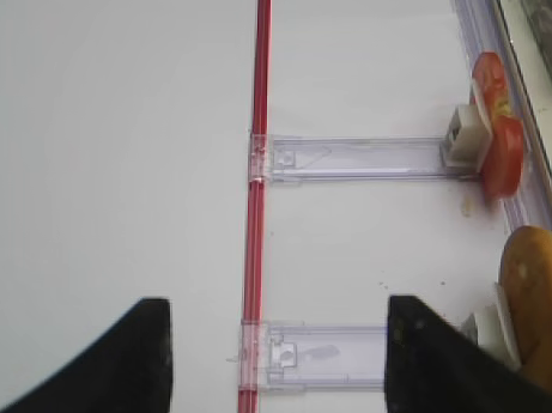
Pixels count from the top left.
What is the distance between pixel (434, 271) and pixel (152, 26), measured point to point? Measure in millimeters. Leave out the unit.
304
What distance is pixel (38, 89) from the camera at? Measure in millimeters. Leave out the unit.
455
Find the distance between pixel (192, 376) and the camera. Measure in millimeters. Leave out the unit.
330
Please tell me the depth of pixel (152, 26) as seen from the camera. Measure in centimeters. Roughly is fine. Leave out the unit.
49
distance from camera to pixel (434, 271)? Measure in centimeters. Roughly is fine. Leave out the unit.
36
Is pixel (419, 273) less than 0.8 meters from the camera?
yes
